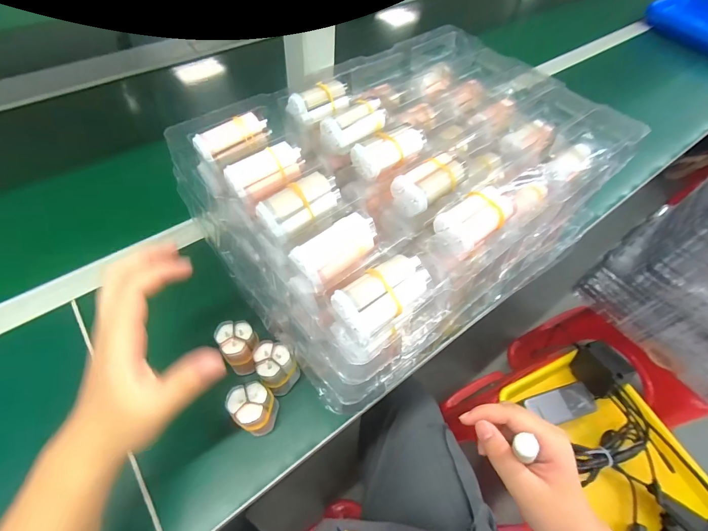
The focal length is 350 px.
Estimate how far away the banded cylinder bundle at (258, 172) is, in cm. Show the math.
Opposite edges: (227, 183), (300, 154)
True size: about 6.9 cm
Size in pixels = sqrt((300 - 227)^2 + (183 - 154)^2) = 79 px
Depth = focal length * true size / size in pixels = 350 * 6.9 / 79 = 30.6 cm
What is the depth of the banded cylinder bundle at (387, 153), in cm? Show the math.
Opposite edges: (352, 166), (424, 136)
True size: about 7.2 cm
Size in pixels = sqrt((424 - 352)^2 + (166 - 136)^2) = 78 px
Depth = focal length * true size / size in pixels = 350 * 7.2 / 78 = 32.3 cm
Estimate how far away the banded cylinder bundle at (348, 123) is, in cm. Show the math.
Opposite edges: (321, 143), (384, 110)
True size: about 7.0 cm
Size in pixels = sqrt((384 - 321)^2 + (143 - 110)^2) = 71 px
Depth = focal length * true size / size in pixels = 350 * 7.0 / 71 = 34.5 cm
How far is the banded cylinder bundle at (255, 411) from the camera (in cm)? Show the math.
Opposite edges: (255, 380), (255, 436)
True size: about 5.2 cm
Size in pixels = 436 - 380 = 56 px
Depth = focal length * true size / size in pixels = 350 * 5.2 / 56 = 32.5 cm
